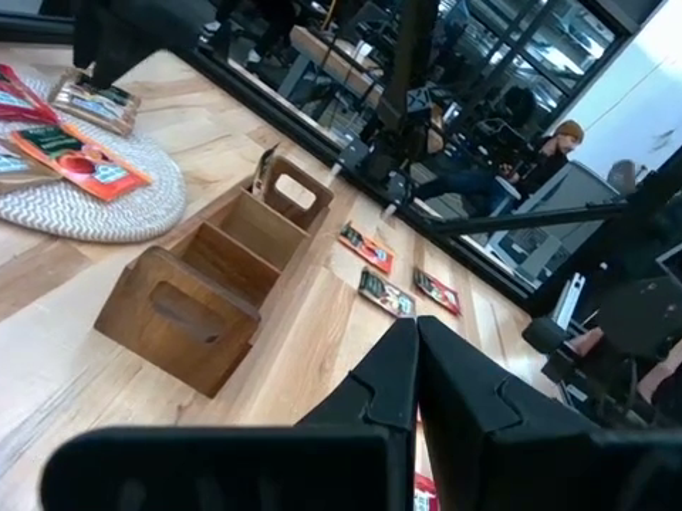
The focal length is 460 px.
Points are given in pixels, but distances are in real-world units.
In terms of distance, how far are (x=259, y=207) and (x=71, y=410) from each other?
0.674ft

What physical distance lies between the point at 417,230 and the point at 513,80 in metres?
3.121

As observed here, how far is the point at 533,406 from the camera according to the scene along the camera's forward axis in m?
0.062

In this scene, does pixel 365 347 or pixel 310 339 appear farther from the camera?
pixel 365 347

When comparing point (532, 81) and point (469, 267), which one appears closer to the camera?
point (469, 267)

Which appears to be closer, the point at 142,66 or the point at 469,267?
the point at 142,66

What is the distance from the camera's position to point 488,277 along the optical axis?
77.4 cm

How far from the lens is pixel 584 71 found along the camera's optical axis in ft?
10.620

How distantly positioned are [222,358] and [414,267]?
1.314 feet

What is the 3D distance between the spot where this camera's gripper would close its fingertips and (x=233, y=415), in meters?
0.200

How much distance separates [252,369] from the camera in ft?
1.023

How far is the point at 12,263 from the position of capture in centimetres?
26.9

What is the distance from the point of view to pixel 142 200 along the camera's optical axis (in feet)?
1.203

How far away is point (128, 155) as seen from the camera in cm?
40.7

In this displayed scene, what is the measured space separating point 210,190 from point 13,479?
31.0 cm

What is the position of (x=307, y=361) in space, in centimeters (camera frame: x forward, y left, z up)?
(35.1, 2.5, -8.0)

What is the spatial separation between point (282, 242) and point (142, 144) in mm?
166

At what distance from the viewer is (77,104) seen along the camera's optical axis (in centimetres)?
40.8

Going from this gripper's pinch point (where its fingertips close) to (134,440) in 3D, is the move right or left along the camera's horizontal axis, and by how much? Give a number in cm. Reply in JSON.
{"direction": "left", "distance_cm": 3.4}

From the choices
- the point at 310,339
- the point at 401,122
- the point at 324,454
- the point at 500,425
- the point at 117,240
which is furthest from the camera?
the point at 401,122

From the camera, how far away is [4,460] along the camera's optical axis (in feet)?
0.643

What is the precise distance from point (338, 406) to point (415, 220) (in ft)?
2.313

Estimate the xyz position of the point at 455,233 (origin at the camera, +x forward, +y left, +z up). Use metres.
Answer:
(0.763, -0.193, 0.037)

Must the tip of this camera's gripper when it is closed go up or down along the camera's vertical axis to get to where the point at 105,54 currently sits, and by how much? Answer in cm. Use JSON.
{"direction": "up", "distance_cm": 19.1}

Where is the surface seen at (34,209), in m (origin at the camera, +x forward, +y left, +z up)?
(0.296, 0.187, 0.028)

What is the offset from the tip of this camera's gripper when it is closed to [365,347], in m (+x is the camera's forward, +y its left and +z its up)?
(0.302, -0.004, -0.062)

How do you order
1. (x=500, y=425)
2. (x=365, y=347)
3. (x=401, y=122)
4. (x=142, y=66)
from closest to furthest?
(x=500, y=425) < (x=365, y=347) < (x=142, y=66) < (x=401, y=122)
